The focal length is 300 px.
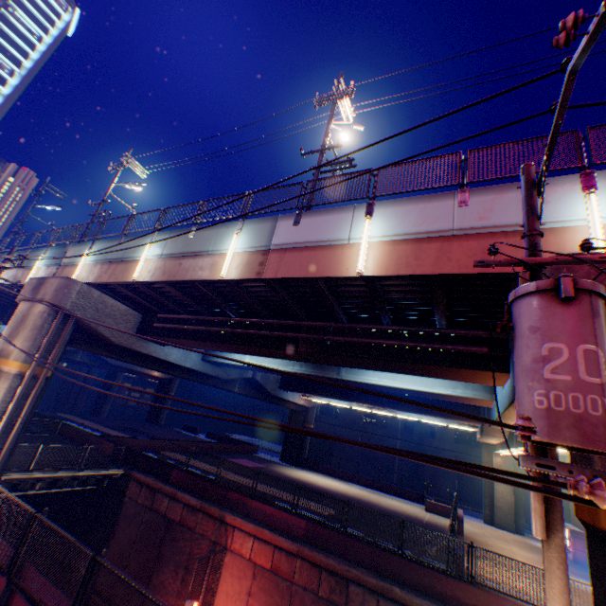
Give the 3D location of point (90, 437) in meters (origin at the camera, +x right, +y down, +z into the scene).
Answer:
(-15.88, 10.08, 22.64)

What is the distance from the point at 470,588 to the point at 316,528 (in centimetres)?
617

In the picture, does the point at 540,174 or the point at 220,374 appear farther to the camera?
the point at 220,374

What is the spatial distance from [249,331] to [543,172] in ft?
36.4

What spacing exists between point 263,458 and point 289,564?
23.9 metres

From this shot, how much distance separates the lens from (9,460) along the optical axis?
13.6 meters

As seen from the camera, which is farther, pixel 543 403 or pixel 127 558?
pixel 127 558

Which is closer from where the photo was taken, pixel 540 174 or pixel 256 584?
pixel 540 174

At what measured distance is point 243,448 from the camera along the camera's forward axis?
37781mm

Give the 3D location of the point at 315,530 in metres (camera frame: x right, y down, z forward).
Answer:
(0.59, 10.45, 13.90)

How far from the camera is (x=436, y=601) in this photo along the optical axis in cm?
1113

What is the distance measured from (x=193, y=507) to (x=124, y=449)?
646 centimetres

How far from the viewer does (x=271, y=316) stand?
13.5 m

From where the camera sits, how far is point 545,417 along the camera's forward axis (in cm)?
277

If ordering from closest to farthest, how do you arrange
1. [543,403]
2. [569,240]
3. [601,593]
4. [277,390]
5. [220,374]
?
[543,403]
[601,593]
[569,240]
[220,374]
[277,390]

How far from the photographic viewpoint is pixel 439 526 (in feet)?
74.0

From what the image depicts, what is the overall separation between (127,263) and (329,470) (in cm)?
3200

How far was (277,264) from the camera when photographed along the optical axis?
32.7 feet

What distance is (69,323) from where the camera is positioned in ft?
47.9

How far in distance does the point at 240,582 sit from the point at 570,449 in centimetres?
1704

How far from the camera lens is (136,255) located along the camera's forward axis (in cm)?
1394

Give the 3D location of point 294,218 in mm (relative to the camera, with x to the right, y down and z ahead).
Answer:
(-277, -2919, 10438)

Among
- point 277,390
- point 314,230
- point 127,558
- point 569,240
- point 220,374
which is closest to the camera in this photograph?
point 569,240
